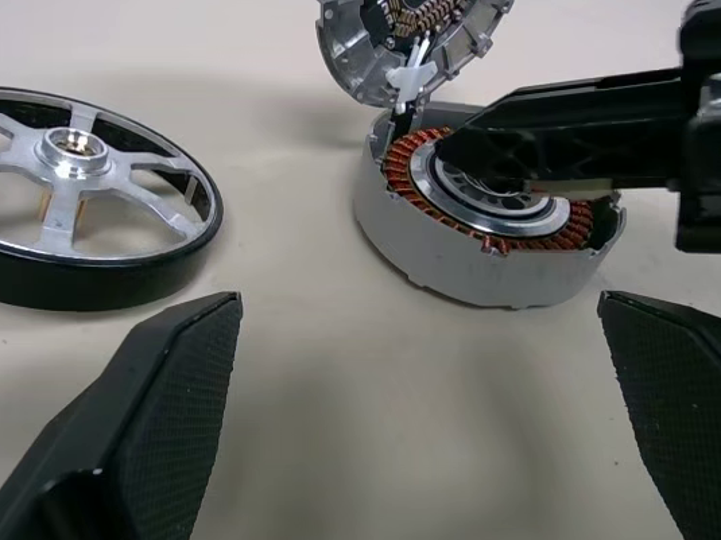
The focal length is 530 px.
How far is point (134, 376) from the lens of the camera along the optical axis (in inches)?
2.64

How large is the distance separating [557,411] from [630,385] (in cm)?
6.1

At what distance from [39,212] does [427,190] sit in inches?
4.74

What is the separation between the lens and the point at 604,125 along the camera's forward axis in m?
0.132

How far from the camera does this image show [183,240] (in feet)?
0.478

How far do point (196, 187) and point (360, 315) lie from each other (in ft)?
0.224

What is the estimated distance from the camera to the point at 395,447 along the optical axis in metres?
0.130

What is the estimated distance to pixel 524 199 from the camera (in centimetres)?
18.3

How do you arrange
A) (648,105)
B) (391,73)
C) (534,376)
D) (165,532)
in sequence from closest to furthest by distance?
1. (165,532)
2. (648,105)
3. (534,376)
4. (391,73)

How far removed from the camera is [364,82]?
0.185 meters

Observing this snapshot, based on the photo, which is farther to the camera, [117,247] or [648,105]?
[117,247]

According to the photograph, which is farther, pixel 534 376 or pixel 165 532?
pixel 534 376

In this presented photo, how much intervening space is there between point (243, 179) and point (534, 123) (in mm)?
106

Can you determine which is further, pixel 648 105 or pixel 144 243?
pixel 144 243

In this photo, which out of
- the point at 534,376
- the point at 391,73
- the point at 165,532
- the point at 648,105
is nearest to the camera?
the point at 165,532

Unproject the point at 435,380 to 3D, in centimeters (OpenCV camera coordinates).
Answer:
(2.1, 3.1, 14.9)

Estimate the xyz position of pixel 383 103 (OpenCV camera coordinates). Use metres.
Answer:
(0.008, -0.062, 0.196)

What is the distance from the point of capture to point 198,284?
156 millimetres

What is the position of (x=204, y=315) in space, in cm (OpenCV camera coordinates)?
(-2.5, 0.7, 8.7)

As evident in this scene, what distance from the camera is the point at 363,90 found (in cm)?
18.6

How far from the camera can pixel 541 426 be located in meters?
0.143

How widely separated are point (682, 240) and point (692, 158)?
0.039 metres

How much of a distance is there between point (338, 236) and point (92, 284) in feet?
0.273
